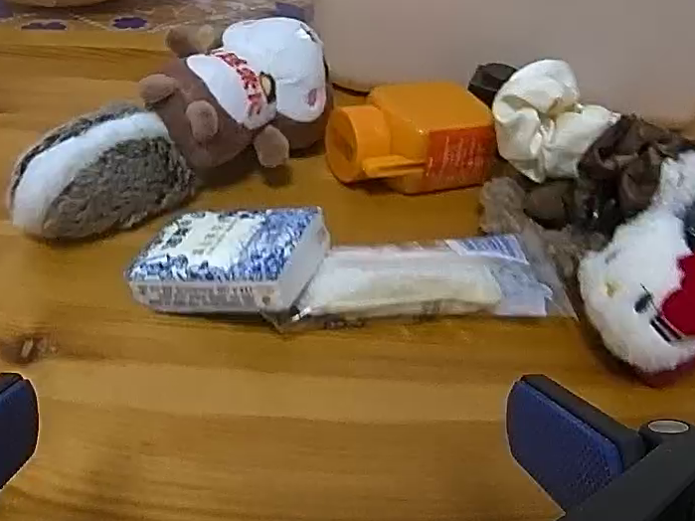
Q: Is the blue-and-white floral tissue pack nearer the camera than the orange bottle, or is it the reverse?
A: The blue-and-white floral tissue pack
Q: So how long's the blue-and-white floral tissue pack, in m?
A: 0.071 m
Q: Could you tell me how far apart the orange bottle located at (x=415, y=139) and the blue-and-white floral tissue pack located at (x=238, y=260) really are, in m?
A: 0.122 m
